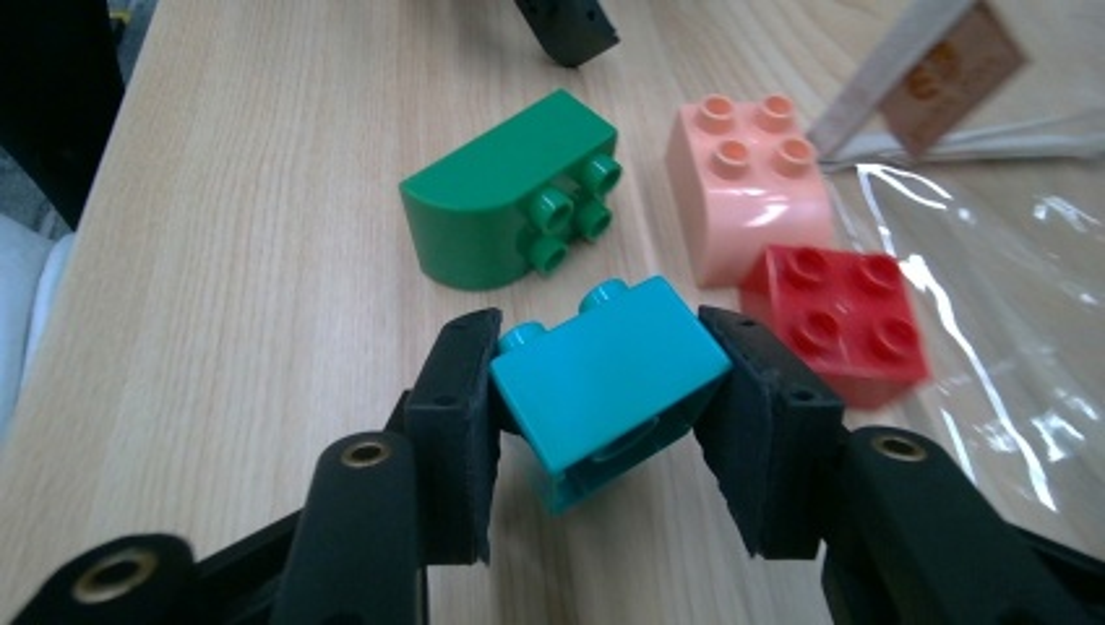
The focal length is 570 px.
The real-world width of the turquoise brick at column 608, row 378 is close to 0.030 m.
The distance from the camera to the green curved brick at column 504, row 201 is 0.118 m.
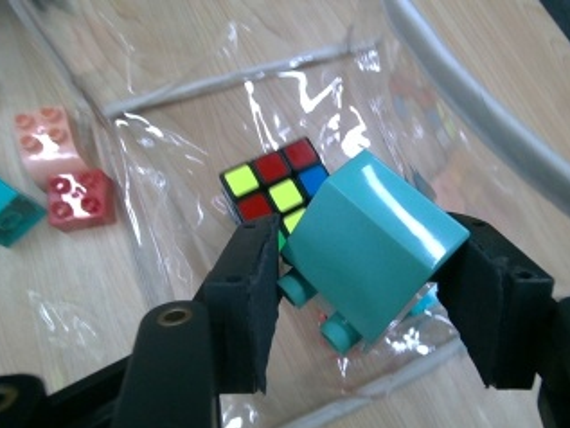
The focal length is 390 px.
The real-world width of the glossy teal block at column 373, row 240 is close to 0.030 m.
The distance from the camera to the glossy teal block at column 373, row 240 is 0.083 m.
